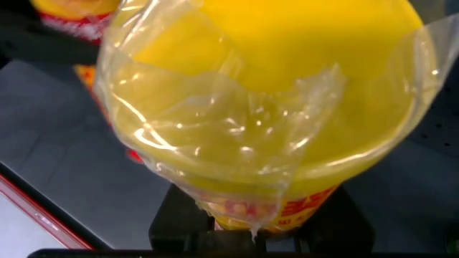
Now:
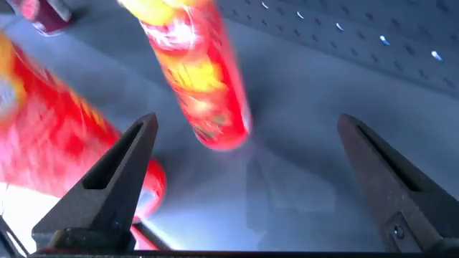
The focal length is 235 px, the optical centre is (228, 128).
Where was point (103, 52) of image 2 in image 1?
[63, 81]
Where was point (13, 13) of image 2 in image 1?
out of view
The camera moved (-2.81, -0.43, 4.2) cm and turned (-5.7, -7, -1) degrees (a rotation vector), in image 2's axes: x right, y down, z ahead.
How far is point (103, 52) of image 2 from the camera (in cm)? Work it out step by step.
Match in image 1: (63, 81)
Lens distortion: small
With the camera's turn undone = (63, 81) rotated by (5.7, 7, 1) degrees = (100, 58)
Disparity in y = 58 − 52 = 6 px, too small to triangulate
Estimated depth ≈ 34.8 cm
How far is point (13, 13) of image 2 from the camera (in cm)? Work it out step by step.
Match in image 1: out of view, so can't triangulate
Estimated depth ≈ 44.1 cm
